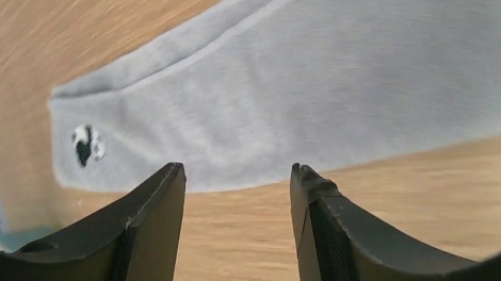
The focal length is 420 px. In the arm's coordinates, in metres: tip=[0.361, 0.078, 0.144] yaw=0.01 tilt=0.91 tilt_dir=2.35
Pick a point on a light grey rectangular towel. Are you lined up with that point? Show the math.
Light grey rectangular towel: pixel (406, 37)
Where the gripper would land if lowered straight down: (387, 110)
Gap right in the picture ≈ 0.007 m
Gap up in the picture ≈ 0.042 m
Picture right, in the arm's axes = (cos(yaw), sin(yaw)) = (cos(0.01), sin(0.01)) = (1.000, 0.010)
Picture up, in the arm's axes = (-sin(yaw), cos(yaw)) = (-0.010, 1.000)
Move = gap right * picture right + gap up * picture up = 0.007 * (1.000, 0.010) + 0.042 * (-0.010, 1.000) = (0.007, 0.042) m
Target = tip + move = (0.361, 0.078) + (0.007, 0.042) = (0.368, 0.120) m
Length of the move = sqrt(0.007^2 + 0.042^2) = 0.043 m
Lined up (within 0.02 m)? 0.043 >= 0.02, so no
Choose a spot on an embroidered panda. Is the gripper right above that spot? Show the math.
Embroidered panda: pixel (89, 145)
Where the gripper would land if lowered straight down: (387, 110)
Gap right in the picture ≈ -0.346 m
Gap up in the picture ≈ -0.099 m
Picture right, in the arm's axes = (cos(yaw), sin(yaw)) = (cos(0.01), sin(0.01)) = (1.000, 0.010)
Picture up, in the arm's axes = (-sin(yaw), cos(yaw)) = (-0.010, 1.000)
Move = gap right * picture right + gap up * picture up = -0.346 * (1.000, 0.010) + (-0.099) * (-0.010, 1.000) = (-0.345, -0.102) m
Target = tip + move = (0.361, 0.078) + (-0.345, -0.102) = (0.016, -0.024) m
Length of the move = sqrt((-0.345)^2 + (-0.102)^2) = 0.360 m
Lined up (within 0.02 m)? 0.360 >= 0.02, so no
